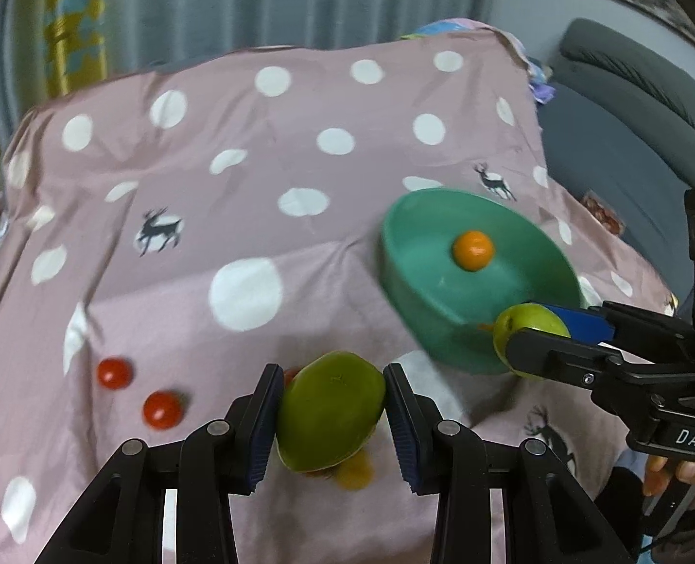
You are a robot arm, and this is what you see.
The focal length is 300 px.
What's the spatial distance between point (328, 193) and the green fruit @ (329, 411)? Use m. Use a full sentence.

Taking depth into account, point (328, 193) and the green fruit @ (329, 411) are 0.365 metres apart.

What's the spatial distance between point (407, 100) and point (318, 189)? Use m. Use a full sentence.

Taking depth into account, point (407, 100) and point (318, 189) are 0.318 metres apart.

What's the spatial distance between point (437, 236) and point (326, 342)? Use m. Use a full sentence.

Taking depth into account, point (437, 236) and point (326, 342) are 0.183 metres apart.

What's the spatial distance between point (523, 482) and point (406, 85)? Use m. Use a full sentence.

Taking depth into account, point (523, 482) and point (406, 85) are 0.669 metres apart.

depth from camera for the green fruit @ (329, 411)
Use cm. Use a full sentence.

The distance from the camera to the green fruit @ (329, 411) is 8.8 centimetres.

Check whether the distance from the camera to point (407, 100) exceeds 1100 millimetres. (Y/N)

N

